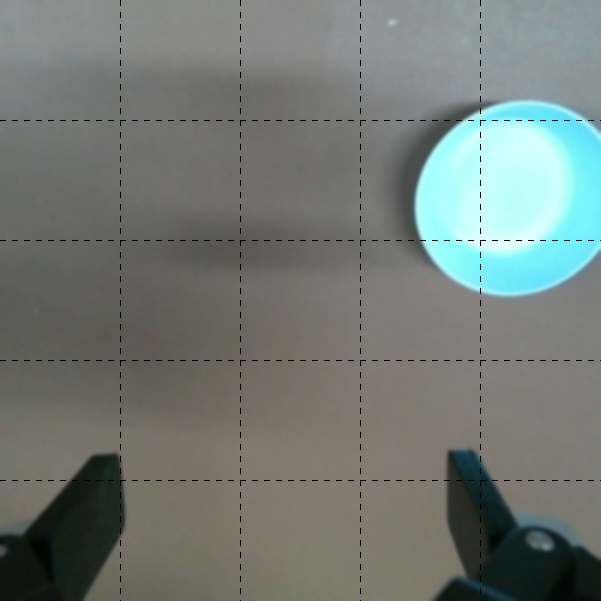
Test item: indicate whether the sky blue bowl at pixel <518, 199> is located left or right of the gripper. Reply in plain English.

Looks like right.

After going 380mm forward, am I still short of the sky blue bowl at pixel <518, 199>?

no

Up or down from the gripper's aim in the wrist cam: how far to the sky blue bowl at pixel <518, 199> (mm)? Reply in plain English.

Target offset 77mm up.

